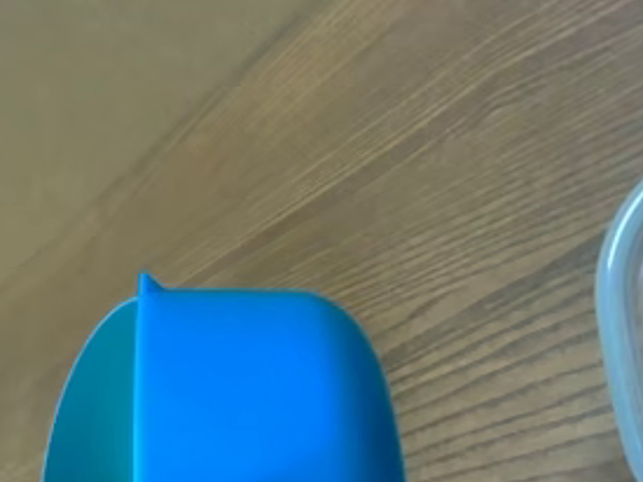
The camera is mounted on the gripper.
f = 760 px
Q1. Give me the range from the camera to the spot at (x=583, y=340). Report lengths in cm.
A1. The range from the camera to the spot at (x=583, y=340) is 31.3 centimetres.

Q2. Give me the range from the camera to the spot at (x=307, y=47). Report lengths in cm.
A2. The range from the camera to the spot at (x=307, y=47) is 53.0 centimetres.

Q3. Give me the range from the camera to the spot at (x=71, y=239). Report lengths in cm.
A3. The range from the camera to the spot at (x=71, y=239) is 76.5 centimetres.

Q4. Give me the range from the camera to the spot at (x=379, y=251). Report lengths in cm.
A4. The range from the camera to the spot at (x=379, y=251) is 41.1 centimetres.

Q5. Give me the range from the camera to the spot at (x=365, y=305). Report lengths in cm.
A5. The range from the camera to the spot at (x=365, y=305) is 40.7 centimetres.

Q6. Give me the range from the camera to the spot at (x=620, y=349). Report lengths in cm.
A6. The range from the camera to the spot at (x=620, y=349) is 21.9 centimetres.

